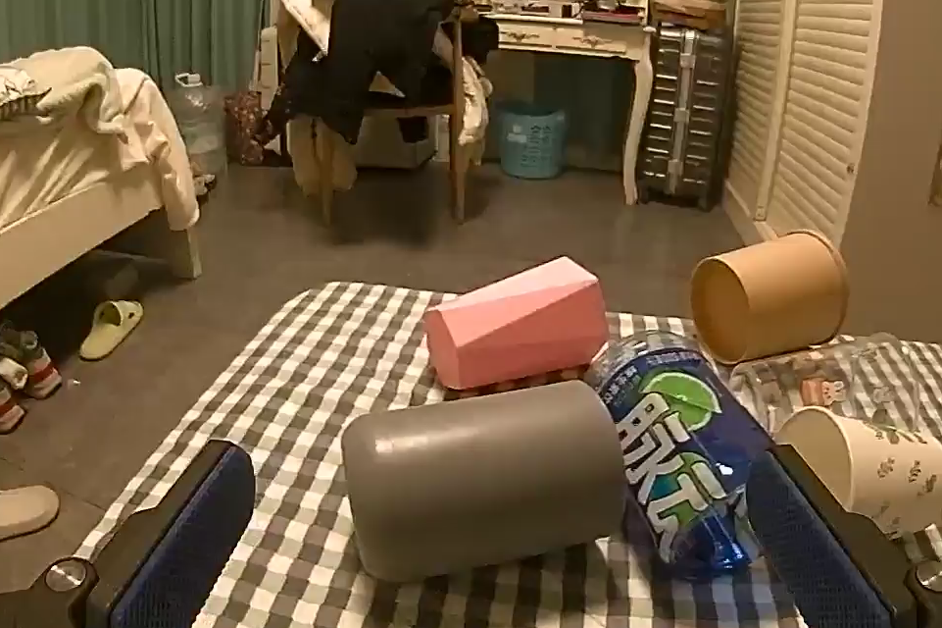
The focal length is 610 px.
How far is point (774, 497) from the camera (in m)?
0.098
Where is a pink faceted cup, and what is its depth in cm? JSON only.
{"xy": [515, 324], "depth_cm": 33.4}
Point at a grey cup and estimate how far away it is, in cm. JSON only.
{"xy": [482, 494], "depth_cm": 20.5}
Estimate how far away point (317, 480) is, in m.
0.270
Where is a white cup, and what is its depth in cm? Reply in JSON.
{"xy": [874, 466], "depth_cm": 20.9}
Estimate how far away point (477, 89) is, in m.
1.891
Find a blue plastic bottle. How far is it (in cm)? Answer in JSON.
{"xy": [683, 454], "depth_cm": 22.0}
